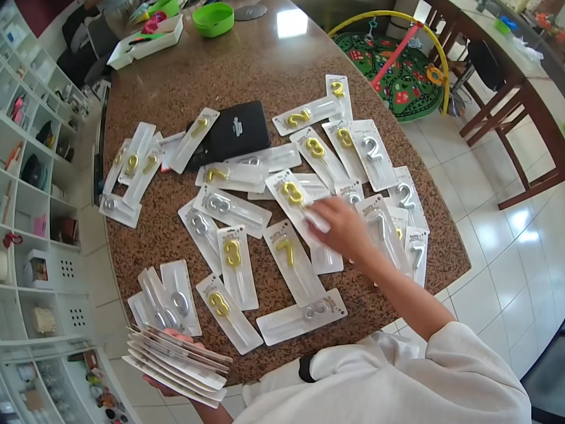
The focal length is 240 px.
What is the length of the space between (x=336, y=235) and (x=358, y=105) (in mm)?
362

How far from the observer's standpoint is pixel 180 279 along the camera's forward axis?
1.467 feet

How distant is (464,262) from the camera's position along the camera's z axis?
1.342 ft

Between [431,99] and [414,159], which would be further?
[431,99]

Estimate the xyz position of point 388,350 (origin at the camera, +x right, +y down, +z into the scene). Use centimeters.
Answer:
(20.0, 27.2, 37.3)

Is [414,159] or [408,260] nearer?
[408,260]

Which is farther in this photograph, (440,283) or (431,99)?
(431,99)

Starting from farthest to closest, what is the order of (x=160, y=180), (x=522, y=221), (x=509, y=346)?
(x=522, y=221), (x=509, y=346), (x=160, y=180)

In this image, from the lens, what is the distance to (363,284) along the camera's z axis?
421 millimetres

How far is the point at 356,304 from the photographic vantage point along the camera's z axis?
0.412 meters

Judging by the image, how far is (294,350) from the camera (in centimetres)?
39.9

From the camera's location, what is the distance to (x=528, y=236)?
3.560 ft

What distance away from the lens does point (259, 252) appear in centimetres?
45.2

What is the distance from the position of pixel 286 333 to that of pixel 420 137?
5.323ft

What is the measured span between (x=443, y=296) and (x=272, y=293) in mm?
1299

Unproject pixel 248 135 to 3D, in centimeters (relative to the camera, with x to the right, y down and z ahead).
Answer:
(-7.5, -16.4, 49.5)

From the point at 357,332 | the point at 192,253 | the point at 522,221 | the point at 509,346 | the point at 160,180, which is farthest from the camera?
the point at 522,221

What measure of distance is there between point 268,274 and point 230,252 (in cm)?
8.3

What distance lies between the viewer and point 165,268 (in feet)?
1.493

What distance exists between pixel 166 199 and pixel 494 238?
6.407ft

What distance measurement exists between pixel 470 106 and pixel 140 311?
96.30 inches

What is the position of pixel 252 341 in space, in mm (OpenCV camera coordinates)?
(-61, 245, 403)

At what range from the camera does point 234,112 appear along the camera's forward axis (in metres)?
0.504
